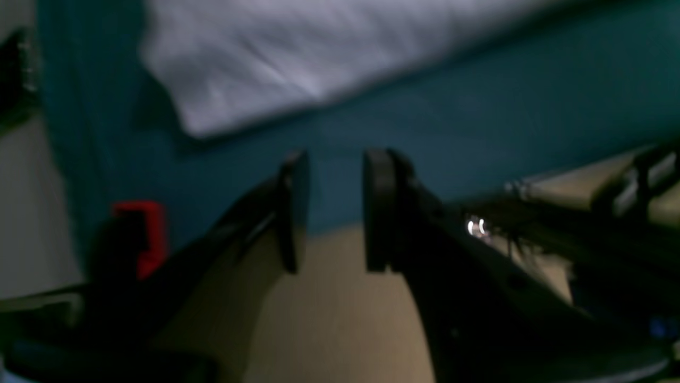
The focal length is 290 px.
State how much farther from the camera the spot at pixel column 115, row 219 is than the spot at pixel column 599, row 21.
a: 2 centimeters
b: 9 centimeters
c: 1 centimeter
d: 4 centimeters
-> d
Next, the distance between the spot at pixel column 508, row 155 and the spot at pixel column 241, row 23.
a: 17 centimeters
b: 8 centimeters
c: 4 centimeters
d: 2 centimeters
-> a
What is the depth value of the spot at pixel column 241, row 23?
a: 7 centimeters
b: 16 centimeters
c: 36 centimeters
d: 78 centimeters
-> b
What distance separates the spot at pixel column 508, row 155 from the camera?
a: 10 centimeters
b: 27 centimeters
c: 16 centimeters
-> c
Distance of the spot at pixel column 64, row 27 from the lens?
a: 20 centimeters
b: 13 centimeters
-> a
